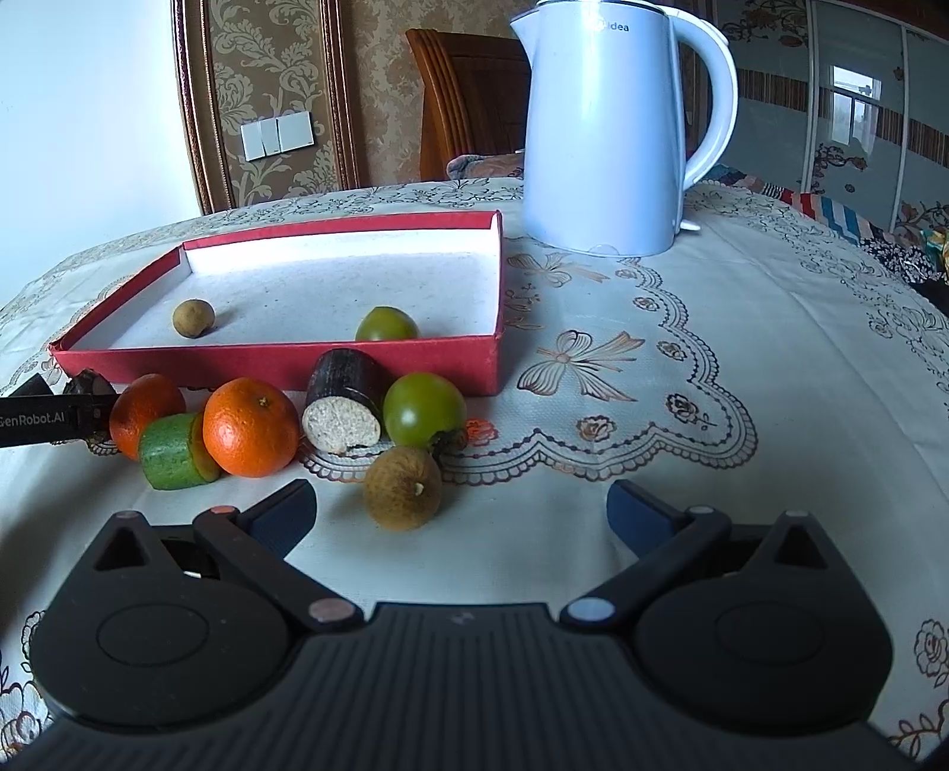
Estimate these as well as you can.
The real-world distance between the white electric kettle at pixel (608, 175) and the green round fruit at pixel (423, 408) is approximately 27.2 centimeters.
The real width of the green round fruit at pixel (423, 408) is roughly 3.3 centimeters.
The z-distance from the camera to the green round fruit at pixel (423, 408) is 17.1 centimeters.
